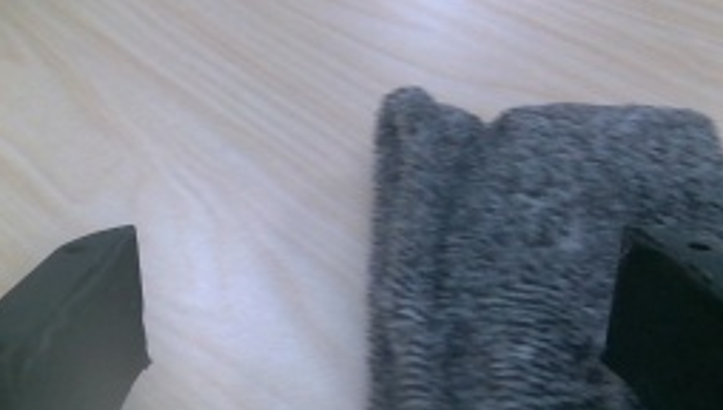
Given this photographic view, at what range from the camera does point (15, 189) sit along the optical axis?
20.9 cm

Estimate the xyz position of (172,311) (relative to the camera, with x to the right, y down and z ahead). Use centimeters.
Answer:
(-5.7, 3.2, 18.1)

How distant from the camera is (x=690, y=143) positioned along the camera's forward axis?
17.7 centimetres

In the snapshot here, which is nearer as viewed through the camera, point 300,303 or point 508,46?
point 300,303

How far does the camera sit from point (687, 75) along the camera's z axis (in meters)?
0.234

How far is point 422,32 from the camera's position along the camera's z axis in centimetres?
25.3

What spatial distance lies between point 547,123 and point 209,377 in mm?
122

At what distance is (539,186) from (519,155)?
0.012m

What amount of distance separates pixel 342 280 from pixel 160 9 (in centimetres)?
15.8

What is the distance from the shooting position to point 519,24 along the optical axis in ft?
0.836

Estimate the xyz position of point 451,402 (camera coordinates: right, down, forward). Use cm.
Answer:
(2.0, 4.6, 14.3)

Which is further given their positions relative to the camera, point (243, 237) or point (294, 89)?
point (294, 89)

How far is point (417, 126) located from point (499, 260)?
51 mm

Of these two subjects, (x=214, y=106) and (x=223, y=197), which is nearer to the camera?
(x=223, y=197)

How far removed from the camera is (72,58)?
0.250 metres

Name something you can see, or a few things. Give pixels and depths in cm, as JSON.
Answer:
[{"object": "grey cloth", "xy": [533, 308], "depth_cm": 15.1}]

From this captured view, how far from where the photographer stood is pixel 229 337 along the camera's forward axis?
0.176 m

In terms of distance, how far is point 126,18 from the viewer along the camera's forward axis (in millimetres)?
265
